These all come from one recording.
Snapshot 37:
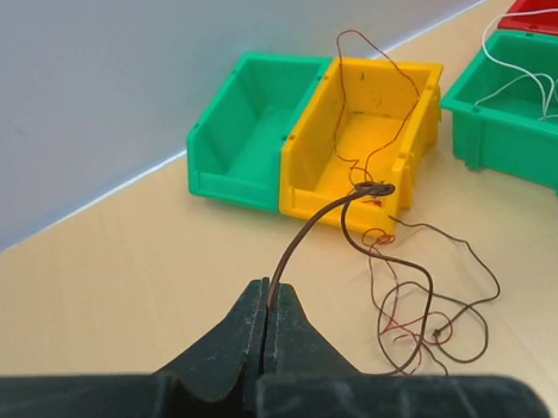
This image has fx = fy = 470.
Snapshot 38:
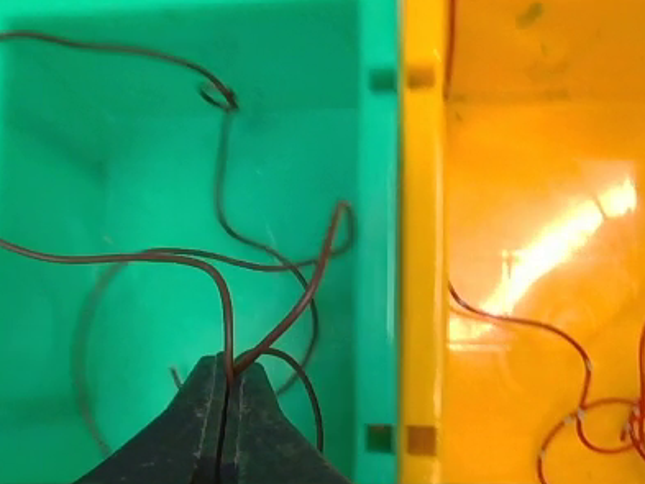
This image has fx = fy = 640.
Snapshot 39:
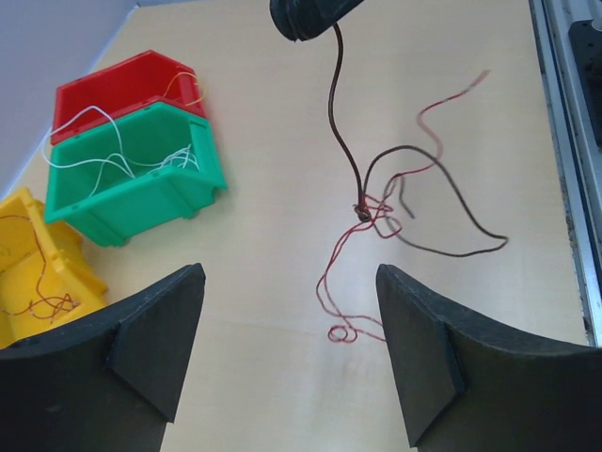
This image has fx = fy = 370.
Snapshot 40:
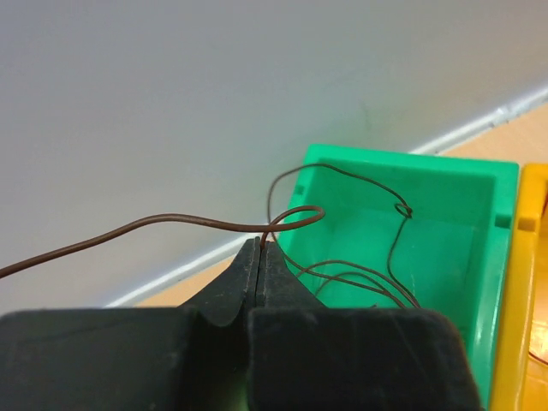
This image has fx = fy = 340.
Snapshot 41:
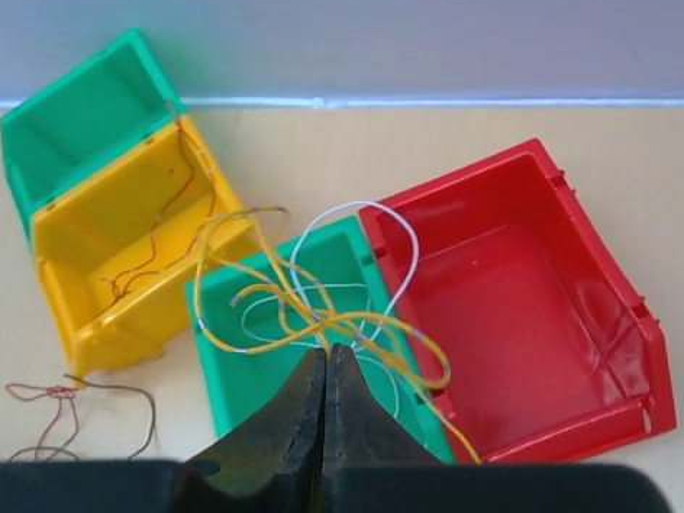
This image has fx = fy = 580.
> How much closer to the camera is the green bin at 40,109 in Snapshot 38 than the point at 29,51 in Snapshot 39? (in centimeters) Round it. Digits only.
36
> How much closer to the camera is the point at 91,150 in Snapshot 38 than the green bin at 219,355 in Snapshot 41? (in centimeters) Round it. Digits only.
11
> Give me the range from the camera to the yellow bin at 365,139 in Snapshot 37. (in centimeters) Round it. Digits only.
54
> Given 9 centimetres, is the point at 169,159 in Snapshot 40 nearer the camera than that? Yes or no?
no
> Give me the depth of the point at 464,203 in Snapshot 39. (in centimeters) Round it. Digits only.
37
